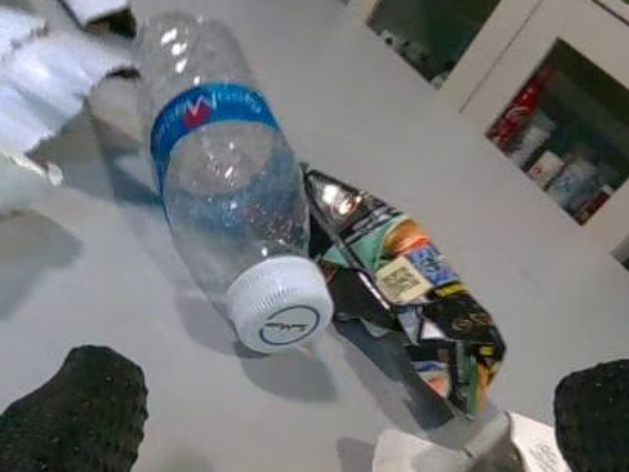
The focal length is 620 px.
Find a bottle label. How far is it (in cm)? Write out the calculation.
Position in the image: (206, 105)
Opposite edges: (151, 150), (259, 95)
Size in pixels = √((259 − 151)² + (150 − 95)²) = 121 px
Real size ≈ 4.1 cm
Depth = focal length × real size / size in pixels = 620 × 4.1 / 121 = 21.0 cm
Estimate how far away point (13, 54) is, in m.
0.191
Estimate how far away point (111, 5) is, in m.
0.295
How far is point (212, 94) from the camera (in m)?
0.206
